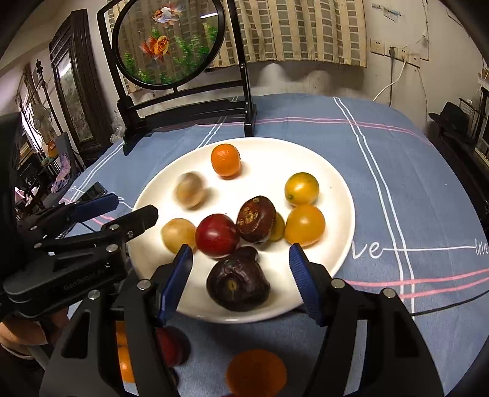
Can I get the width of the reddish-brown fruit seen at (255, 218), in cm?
Looks like 3.4 centimetres.
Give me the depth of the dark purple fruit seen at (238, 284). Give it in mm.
The depth is 122 millimetres.
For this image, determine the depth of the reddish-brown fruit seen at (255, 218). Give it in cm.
Looks like 15.7 centimetres.
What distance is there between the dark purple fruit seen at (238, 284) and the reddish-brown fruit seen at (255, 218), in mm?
It comes to 57 millimetres.
